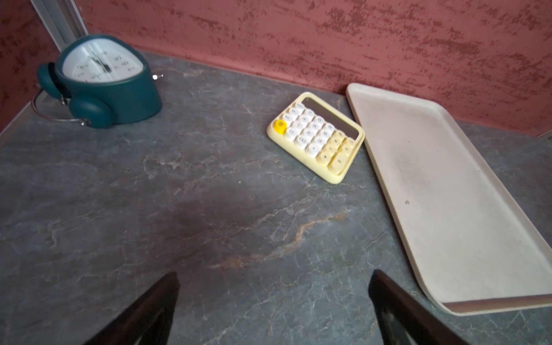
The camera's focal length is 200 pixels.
From the hand camera's perspective, the clock is offset from the gripper centerline by 3.1 inches up.
Between the yellow calculator and the tray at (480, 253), the end effector is closest to the yellow calculator.
Projected onto the approach axis, the distance from the fingertips to the clock comes to 6.4 inches.
In the left-right direction, the clock is displaced from the claw by 7.0 inches left.
